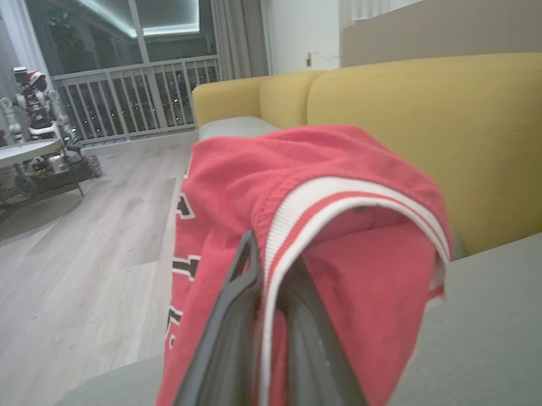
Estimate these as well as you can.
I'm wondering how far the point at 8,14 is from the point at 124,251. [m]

That's roughly 3.41 m.

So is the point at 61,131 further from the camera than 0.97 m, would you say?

yes

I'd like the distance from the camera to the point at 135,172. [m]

Around 2.65 m.

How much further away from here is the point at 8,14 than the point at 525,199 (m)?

Looks like 2.20 m.

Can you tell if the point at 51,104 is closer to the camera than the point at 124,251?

no

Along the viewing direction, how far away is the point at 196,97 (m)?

2.68 m, roughly.

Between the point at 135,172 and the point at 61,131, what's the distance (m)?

About 0.71 m.

